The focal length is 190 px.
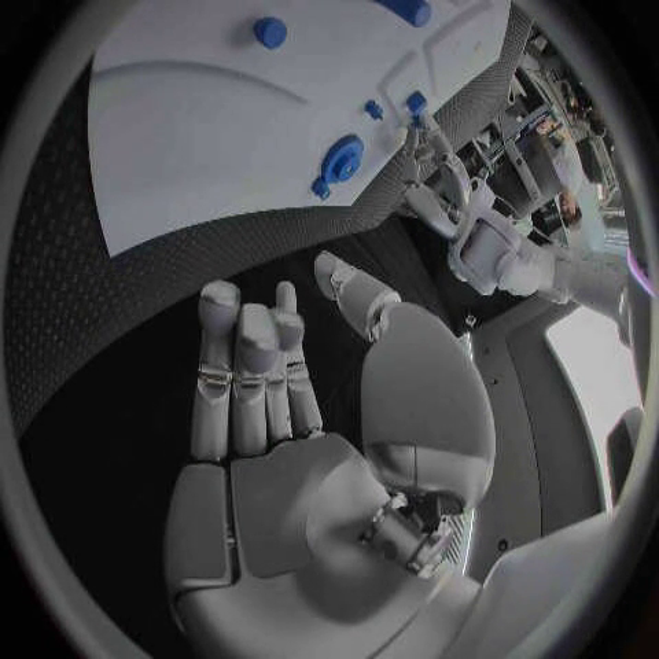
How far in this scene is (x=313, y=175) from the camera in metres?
0.199

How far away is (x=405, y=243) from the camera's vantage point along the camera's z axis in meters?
2.271

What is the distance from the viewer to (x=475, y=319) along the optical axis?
2607mm

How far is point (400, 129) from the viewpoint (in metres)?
0.205

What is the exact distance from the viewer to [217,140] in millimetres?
92

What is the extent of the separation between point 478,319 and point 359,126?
11.756ft

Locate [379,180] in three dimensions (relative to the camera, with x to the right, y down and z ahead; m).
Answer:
(0.120, -0.257, 0.342)

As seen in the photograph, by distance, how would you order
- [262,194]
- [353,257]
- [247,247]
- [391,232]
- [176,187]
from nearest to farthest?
[176,187] → [262,194] → [247,247] → [353,257] → [391,232]

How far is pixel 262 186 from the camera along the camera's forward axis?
0.162 m

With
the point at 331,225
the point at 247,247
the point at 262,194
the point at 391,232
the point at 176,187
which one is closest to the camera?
the point at 176,187

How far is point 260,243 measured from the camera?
25.8cm

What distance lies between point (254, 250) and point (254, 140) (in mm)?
159

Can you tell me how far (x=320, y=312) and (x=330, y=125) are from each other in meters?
0.818

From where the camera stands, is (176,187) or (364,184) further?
(364,184)

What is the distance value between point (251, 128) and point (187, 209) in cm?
7.5

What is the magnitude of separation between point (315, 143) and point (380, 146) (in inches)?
5.42

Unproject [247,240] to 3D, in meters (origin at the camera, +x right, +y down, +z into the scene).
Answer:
(-0.105, -0.096, 0.230)

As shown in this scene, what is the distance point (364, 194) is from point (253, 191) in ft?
0.935

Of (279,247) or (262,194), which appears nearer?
(262,194)

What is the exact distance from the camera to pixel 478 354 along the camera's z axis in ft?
7.822

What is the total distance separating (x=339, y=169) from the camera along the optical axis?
190 millimetres

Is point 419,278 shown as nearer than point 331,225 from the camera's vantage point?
No

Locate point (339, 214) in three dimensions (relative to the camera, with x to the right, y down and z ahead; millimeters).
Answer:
(34, -199, 374)
